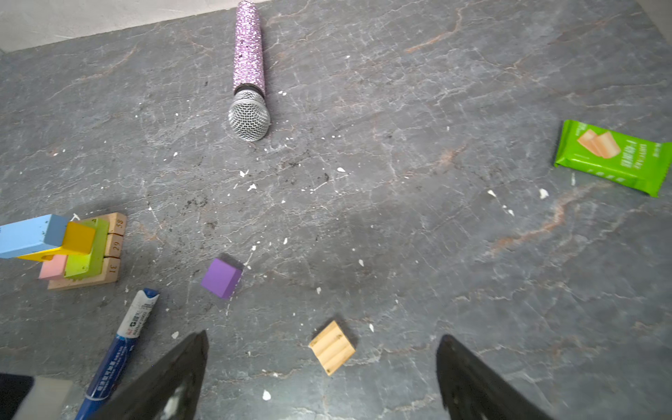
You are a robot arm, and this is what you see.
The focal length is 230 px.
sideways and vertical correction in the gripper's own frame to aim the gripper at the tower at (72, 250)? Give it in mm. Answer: left 257mm, down 56mm
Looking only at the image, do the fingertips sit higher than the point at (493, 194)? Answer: no
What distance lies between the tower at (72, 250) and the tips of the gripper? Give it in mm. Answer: 298mm
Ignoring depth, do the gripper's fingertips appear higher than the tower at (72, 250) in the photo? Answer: no
